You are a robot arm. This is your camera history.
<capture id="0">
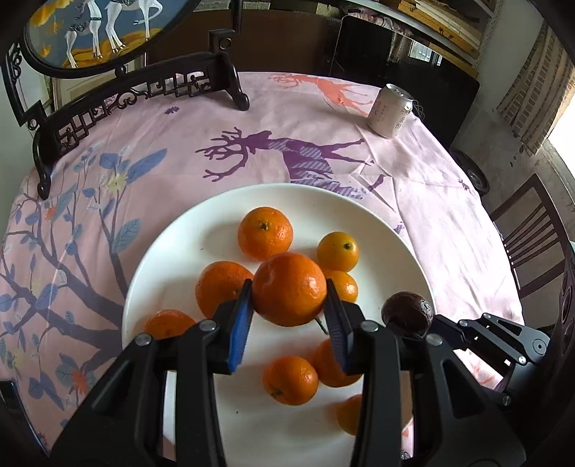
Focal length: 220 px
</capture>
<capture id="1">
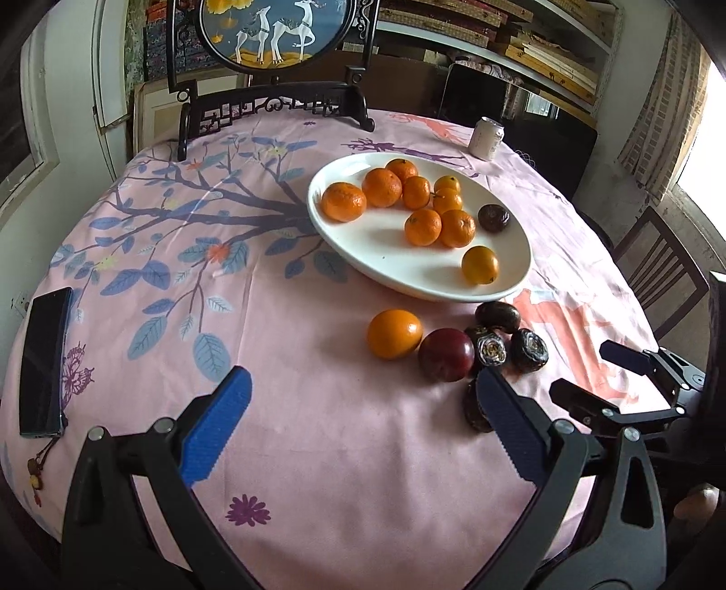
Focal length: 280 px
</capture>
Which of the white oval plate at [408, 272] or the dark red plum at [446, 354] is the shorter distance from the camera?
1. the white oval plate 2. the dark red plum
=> 2. the dark red plum
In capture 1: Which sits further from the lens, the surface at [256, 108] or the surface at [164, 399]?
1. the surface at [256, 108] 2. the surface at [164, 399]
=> 1. the surface at [256, 108]
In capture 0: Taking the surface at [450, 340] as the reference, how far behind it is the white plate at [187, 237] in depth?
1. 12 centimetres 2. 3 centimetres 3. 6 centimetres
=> 3. 6 centimetres
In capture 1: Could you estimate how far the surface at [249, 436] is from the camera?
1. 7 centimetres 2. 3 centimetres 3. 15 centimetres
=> 3. 15 centimetres
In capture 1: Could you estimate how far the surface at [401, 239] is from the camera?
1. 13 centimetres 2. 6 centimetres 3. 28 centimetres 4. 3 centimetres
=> 3. 28 centimetres
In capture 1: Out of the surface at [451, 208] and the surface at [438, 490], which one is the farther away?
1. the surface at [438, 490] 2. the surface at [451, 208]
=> 2. the surface at [451, 208]
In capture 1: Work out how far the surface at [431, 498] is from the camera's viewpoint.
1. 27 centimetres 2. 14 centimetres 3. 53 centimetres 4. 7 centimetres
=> 2. 14 centimetres
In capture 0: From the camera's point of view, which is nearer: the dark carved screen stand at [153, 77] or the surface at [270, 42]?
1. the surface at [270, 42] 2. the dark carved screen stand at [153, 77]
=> 2. the dark carved screen stand at [153, 77]
